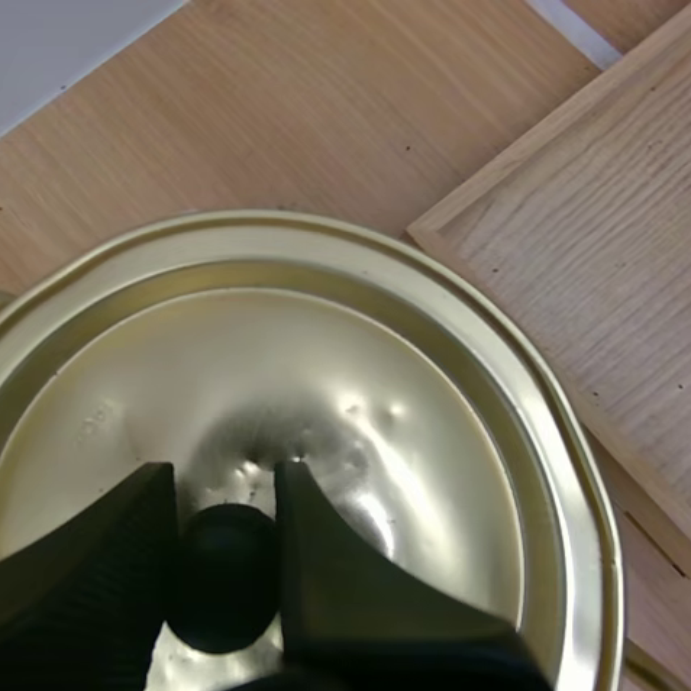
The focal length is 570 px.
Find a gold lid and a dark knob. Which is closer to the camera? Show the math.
Gold lid: at (248, 377), depth ≈ 14.6 cm
Dark knob: at (225, 581), depth ≈ 11.4 cm
Depths: 11.4 < 14.6
Closer: dark knob
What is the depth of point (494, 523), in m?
0.14
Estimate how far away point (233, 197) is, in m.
0.23
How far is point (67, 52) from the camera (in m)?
0.24
